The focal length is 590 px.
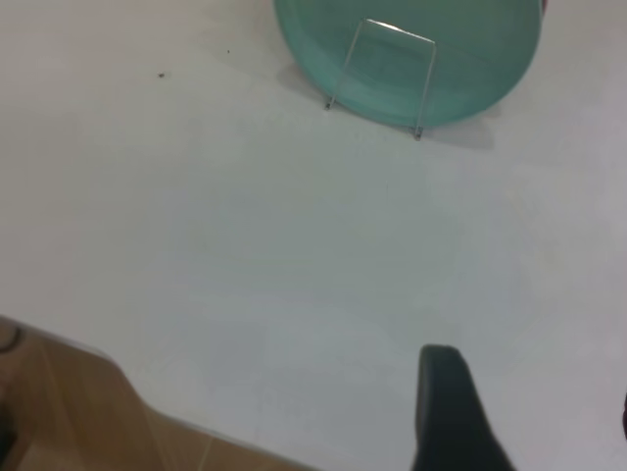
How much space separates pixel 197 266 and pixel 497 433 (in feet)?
0.82

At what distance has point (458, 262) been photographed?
1.572 ft

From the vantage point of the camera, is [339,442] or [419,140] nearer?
[339,442]

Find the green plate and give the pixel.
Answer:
(469, 40)

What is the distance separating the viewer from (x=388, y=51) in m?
0.52

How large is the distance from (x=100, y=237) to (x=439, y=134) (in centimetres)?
30.1

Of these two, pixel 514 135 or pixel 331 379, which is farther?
pixel 514 135

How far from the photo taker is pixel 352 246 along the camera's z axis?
1.566ft

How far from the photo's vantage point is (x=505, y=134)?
0.54 metres

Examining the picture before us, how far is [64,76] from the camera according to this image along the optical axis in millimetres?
527

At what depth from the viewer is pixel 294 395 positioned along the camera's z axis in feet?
1.38

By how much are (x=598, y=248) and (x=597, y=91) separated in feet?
0.56

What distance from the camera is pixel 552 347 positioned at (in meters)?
0.45

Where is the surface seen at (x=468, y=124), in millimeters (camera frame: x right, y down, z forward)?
(145, -105, 541)

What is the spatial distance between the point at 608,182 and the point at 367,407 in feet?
0.97

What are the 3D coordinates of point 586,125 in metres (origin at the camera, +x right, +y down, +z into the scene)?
(0.255, -0.106, 0.552)

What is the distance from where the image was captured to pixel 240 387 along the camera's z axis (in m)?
0.42

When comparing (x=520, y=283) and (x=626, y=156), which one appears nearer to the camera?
(x=520, y=283)
